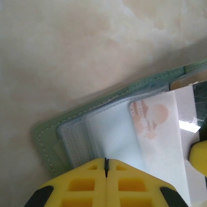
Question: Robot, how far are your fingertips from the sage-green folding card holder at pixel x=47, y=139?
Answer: about 4 cm

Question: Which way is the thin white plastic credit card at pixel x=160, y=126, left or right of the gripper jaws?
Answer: right

